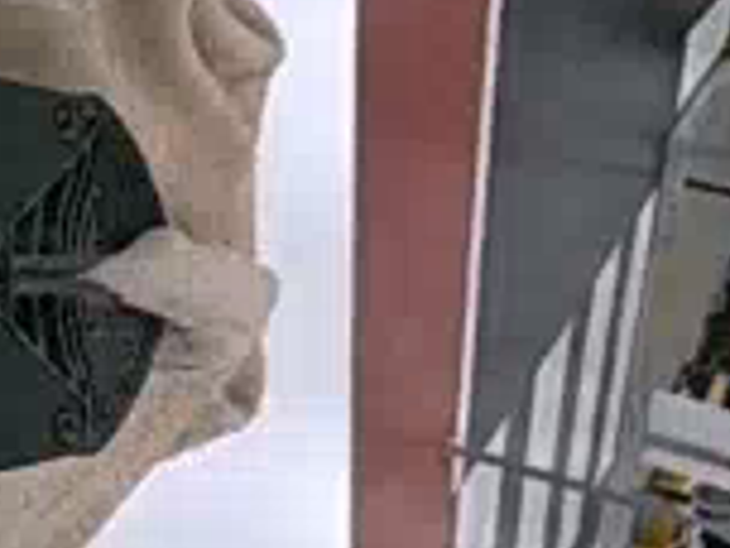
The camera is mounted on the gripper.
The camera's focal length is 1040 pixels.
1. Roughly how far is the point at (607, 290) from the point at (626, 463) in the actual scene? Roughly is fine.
~2.5m
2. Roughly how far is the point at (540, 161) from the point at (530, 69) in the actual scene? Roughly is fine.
~0.5m
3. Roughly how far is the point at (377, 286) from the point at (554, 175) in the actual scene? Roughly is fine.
~1.6m
